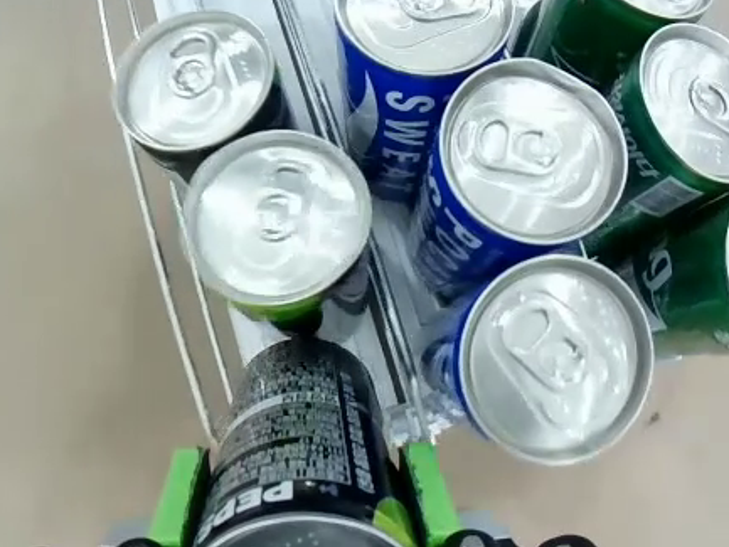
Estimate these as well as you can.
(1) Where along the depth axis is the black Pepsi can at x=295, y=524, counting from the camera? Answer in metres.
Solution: 0.099m.
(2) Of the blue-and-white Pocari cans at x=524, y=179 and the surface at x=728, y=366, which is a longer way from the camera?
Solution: The surface at x=728, y=366.
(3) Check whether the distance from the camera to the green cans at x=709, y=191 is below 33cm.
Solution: Yes.
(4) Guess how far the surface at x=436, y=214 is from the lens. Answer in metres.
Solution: 0.176m.
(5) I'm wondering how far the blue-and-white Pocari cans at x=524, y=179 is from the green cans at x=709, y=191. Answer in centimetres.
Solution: 6.1cm.
